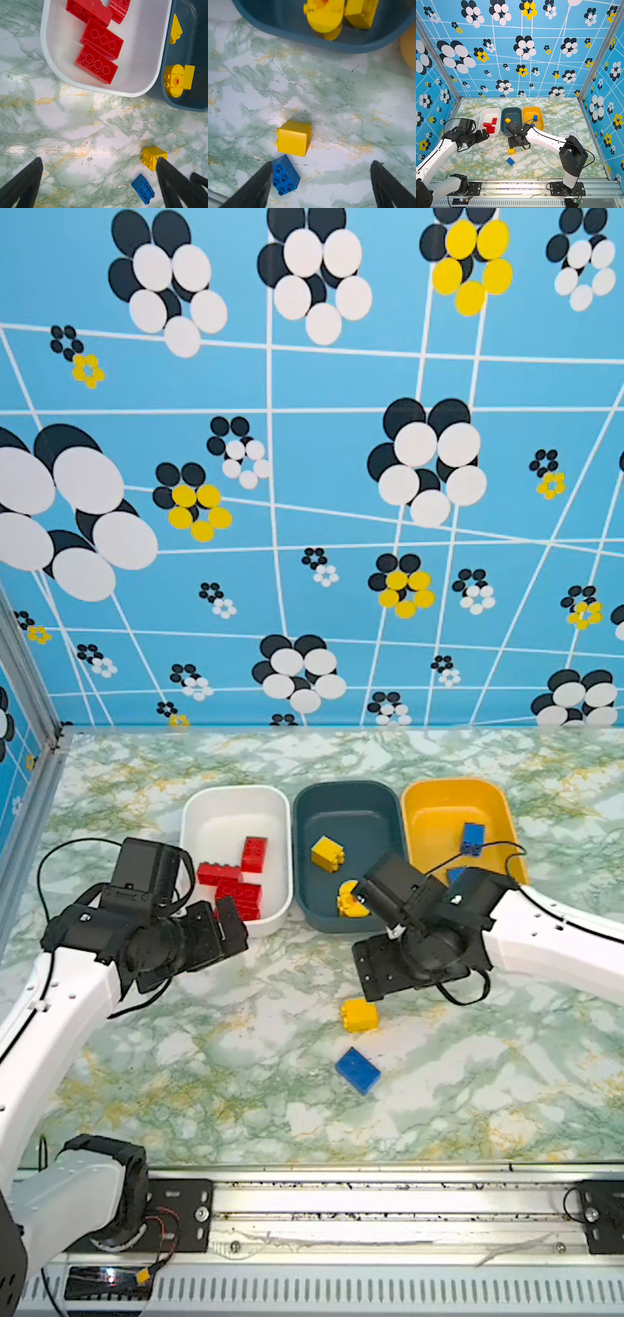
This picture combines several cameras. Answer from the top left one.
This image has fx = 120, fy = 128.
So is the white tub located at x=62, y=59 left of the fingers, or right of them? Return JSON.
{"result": "left"}
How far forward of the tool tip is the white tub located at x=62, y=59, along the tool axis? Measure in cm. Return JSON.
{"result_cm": 12.8}
